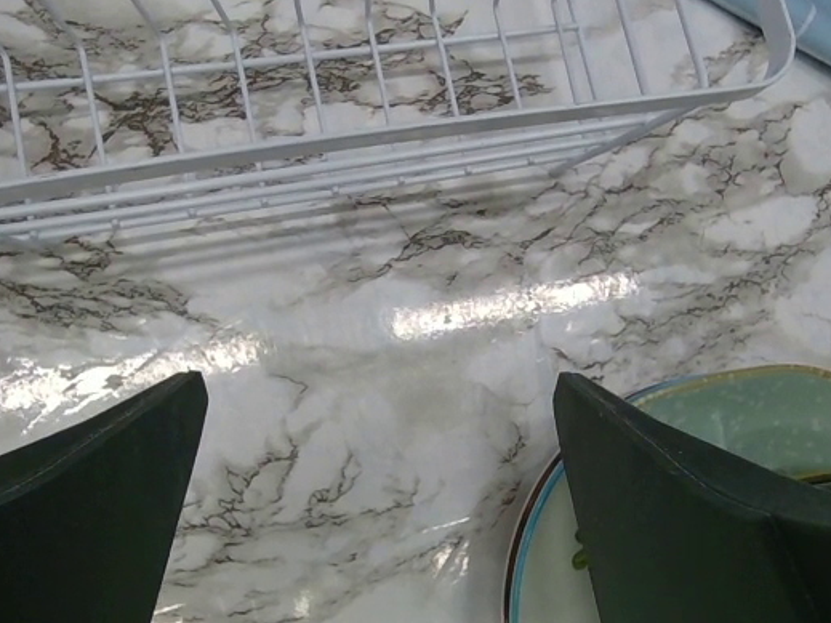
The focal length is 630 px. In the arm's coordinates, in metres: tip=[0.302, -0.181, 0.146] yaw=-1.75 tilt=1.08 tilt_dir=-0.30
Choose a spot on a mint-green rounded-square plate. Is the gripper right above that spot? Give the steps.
Mint-green rounded-square plate: pixel (801, 422)
Going straight down, the gripper lands at: (329, 409)
Error right in the image: about 0.189 m
Error up in the image: about -0.007 m
Image right, in the arm's axes = (cos(yaw), sin(yaw)) = (cos(-1.75), sin(-1.75)) = (-0.178, -0.984)
Image up, in the arm's axes = (-sin(yaw), cos(yaw)) = (0.984, -0.178)
Move = error right * image right + error up * image up = 0.189 * (-0.178, -0.984) + (-0.007) * (0.984, -0.178) = (-0.041, -0.185) m
Target = tip + move = (0.302, -0.181) + (-0.041, -0.185) = (0.261, -0.366) m
Distance to move = sqrt((-0.041)^2 + (-0.185)^2) = 0.189 m
Lined up (within 0.02 m)? 0.189 >= 0.02, so no
